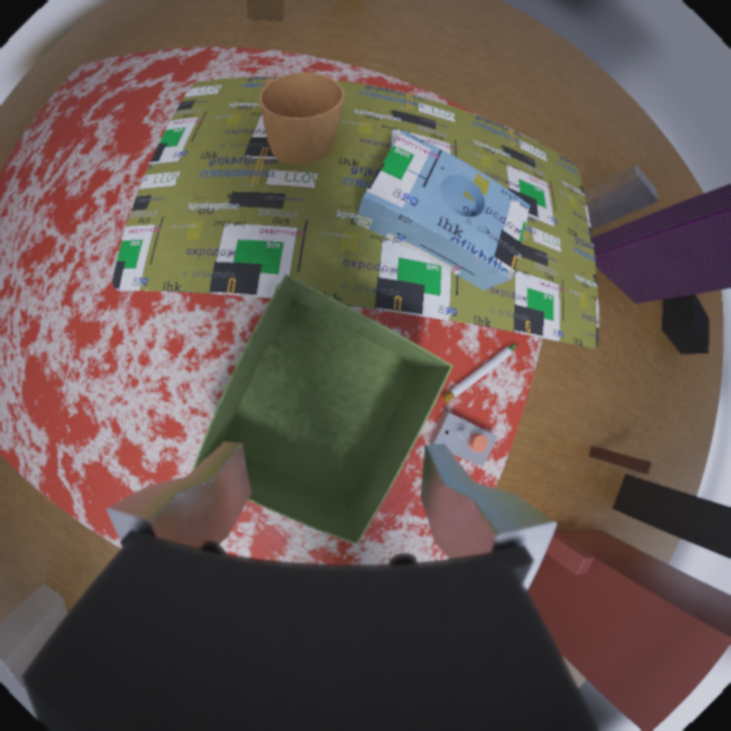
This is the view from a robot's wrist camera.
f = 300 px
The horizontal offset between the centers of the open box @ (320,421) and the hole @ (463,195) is 0.25 m.
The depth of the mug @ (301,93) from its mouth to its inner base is 0.07 m.
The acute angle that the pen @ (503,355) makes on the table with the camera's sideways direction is 32 deg.
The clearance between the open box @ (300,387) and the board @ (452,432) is 0.05 m.
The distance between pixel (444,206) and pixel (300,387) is 0.22 m.
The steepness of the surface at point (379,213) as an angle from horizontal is 90 deg.
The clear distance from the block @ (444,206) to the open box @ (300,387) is 0.10 m.
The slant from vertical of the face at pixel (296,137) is 2 deg.
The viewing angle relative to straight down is 10 deg.
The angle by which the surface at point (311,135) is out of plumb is 2 deg.
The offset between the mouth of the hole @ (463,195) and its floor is 0.02 m.
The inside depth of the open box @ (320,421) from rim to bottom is 0.08 m.
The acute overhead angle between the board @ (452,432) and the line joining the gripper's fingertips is 27 deg.
